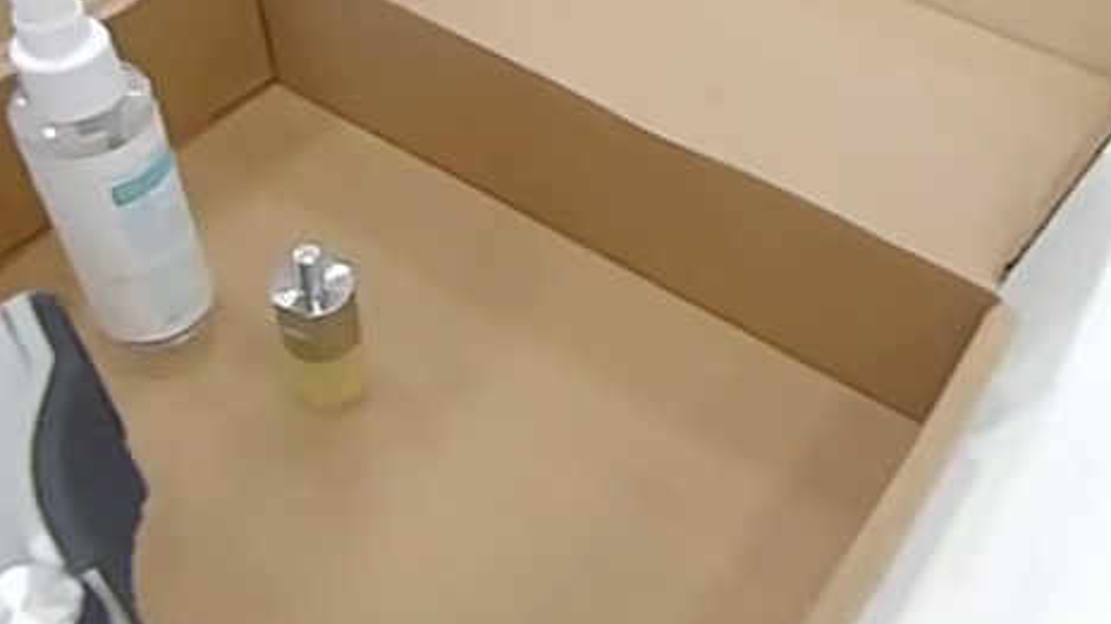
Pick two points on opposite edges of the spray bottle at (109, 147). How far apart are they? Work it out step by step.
Real size ≈ 4.0 cm
Edge pixels: (29, 176), (164, 129)
Size in pixels = √((164 - 29)² + (176 - 129)²) = 143 px
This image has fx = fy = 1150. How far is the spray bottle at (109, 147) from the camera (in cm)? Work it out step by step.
Distance = focal length · real size / size in pixels = 1150 · 4.0 / 143 = 32.2 cm
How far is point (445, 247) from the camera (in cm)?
42.5
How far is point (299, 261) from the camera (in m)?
0.346
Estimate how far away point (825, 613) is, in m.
0.257
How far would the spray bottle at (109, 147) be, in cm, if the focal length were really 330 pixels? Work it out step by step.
Distance = focal length · real size / size in pixels = 330 · 4.0 / 143 = 9.2 cm
